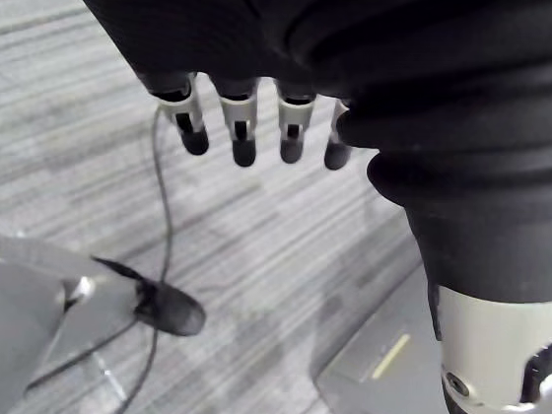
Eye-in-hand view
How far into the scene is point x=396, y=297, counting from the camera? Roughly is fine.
65 centimeters.

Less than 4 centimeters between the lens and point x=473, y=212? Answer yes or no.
no

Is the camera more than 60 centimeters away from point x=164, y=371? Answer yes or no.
no

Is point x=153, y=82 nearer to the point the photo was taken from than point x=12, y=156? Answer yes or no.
yes

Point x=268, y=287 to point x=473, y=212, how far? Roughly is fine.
~55 centimeters

